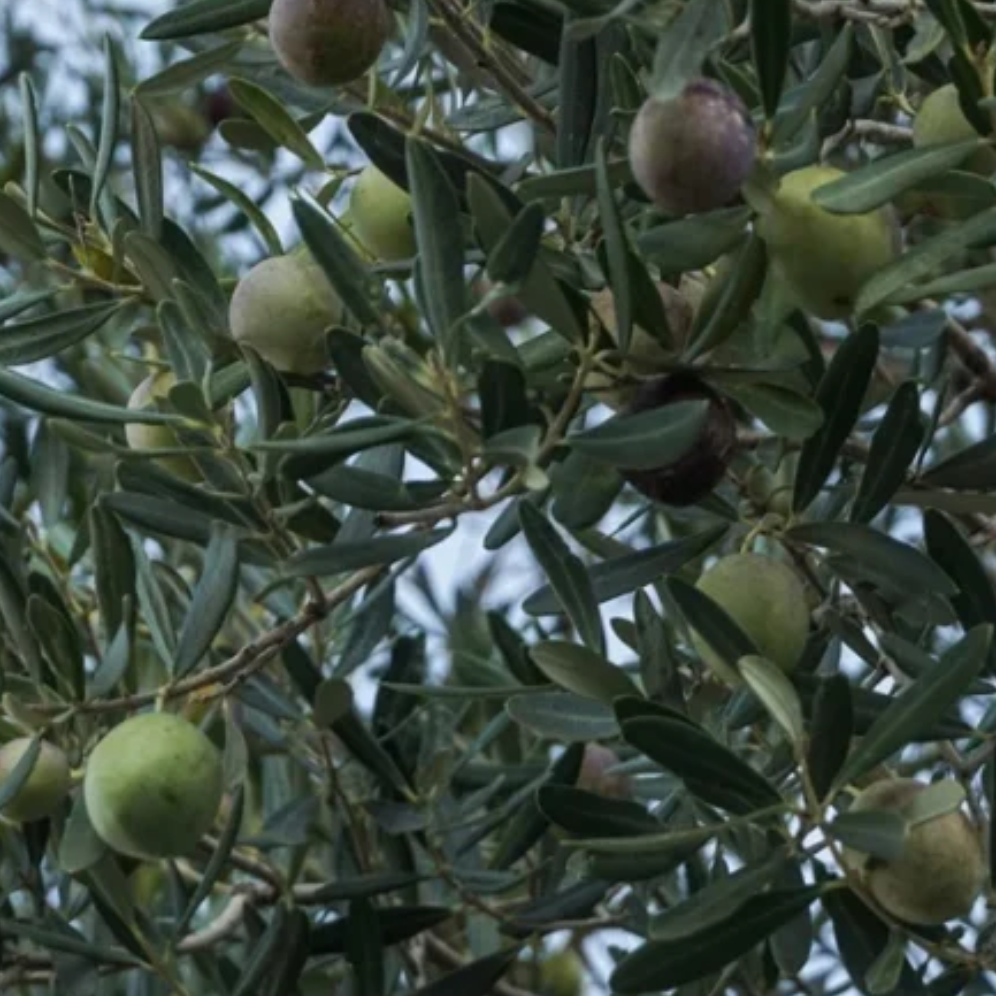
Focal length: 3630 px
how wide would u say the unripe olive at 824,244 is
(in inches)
Approximately 0.8 in.
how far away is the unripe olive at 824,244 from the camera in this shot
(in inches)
I'd say 22.3 in.
